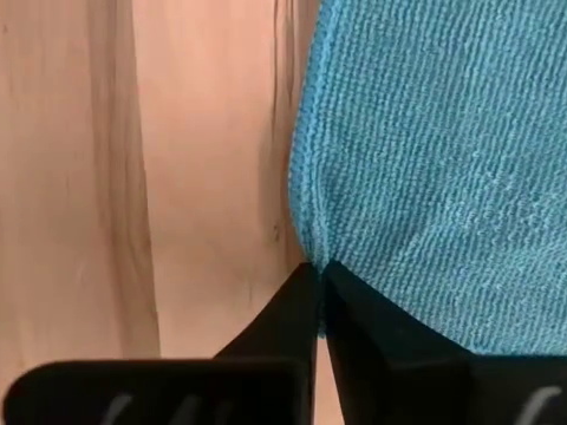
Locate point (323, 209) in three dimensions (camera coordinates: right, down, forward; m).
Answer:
(0.011, -0.001, 0.102)

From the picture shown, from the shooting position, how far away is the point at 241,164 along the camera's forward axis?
10.2 cm

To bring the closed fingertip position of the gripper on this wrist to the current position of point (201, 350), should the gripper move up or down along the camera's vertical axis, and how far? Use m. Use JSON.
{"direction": "down", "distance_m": 0.021}

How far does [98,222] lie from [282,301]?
6.0 cm

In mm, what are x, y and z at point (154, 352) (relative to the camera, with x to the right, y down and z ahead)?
(-38, 41, 113)

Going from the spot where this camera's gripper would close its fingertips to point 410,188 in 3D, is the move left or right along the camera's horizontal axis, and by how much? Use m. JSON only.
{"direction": "right", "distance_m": 0.022}

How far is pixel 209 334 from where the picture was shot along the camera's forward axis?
111 mm

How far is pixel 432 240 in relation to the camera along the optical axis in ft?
0.336

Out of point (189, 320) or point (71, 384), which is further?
point (189, 320)

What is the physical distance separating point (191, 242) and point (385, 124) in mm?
61

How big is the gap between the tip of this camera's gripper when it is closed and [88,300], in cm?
6.8

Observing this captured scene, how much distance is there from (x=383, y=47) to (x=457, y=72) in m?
0.020

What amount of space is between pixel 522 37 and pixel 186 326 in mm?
118

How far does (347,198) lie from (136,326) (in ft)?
0.232

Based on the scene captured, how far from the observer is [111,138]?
102 millimetres

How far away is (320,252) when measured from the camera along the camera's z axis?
0.103 meters

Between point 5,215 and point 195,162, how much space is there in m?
0.057

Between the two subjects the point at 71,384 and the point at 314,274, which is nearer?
the point at 71,384

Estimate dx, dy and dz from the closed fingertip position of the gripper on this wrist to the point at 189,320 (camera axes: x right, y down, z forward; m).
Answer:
(-0.038, 0.012, 0.001)

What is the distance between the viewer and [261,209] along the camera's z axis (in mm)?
104

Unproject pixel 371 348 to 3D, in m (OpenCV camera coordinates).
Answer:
(0.015, 0.023, 0.063)

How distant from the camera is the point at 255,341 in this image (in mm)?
63

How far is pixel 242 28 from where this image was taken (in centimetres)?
9.6

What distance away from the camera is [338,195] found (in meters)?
0.102
